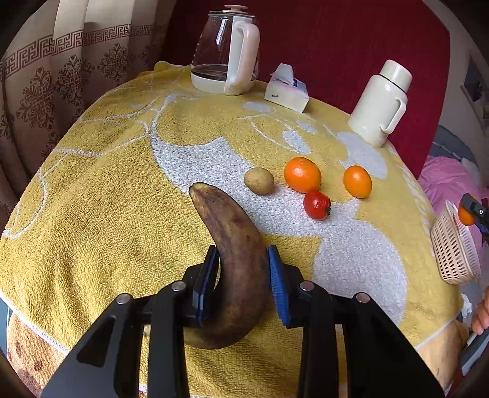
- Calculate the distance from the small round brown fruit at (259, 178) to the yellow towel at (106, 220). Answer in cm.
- Approximately 14.1 cm
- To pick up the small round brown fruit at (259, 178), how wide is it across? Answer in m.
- Approximately 0.028 m
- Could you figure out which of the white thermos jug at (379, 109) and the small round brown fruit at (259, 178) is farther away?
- The white thermos jug
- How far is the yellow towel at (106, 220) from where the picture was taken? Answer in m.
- Approximately 0.126 m
